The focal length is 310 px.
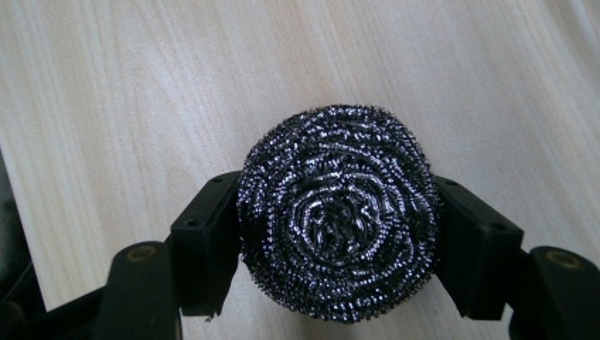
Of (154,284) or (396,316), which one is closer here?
(154,284)

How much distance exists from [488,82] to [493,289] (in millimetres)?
77

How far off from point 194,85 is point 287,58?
0.125 ft

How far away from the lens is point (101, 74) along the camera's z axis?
125 mm

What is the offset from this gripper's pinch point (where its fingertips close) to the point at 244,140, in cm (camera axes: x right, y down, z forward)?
(-3.0, -1.8, 0.6)

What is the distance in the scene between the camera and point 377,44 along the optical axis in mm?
114

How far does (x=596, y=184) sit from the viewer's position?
10.4 cm

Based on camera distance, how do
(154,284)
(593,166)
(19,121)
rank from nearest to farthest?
(154,284), (593,166), (19,121)

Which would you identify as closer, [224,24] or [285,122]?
[285,122]

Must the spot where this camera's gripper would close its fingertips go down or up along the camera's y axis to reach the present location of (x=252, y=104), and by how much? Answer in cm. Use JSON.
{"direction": "up", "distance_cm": 3.2}

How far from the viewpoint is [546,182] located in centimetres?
10.6

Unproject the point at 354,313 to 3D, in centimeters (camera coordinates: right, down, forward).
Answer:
(1.2, 3.1, 6.6)

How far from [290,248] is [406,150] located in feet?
0.11

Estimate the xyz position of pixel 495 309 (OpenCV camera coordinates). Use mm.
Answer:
(42, 30, 65)

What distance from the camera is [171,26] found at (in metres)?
0.12

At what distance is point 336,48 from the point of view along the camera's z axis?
11.6cm

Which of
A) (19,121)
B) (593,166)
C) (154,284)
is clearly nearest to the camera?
(154,284)

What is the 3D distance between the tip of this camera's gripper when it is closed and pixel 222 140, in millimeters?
43

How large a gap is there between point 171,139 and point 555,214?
142 millimetres

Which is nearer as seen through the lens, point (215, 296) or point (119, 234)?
point (215, 296)

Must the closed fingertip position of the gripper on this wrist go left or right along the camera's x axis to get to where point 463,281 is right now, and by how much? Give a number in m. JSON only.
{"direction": "right", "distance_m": 0.028}

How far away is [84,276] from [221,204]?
8.9cm

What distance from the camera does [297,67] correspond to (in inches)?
4.61

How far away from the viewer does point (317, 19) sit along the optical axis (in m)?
0.12

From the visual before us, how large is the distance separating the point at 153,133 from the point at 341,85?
0.08 meters

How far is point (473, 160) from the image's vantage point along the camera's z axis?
0.358 ft

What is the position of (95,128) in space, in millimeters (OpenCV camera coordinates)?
(-83, -17, 124)
